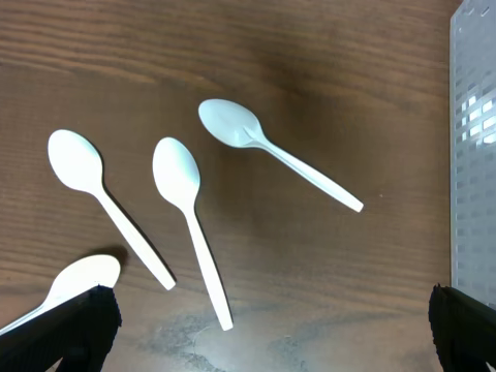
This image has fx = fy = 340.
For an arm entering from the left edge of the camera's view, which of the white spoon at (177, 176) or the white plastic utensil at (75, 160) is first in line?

the white plastic utensil

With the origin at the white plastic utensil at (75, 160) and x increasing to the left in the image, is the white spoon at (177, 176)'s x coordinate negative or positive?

negative

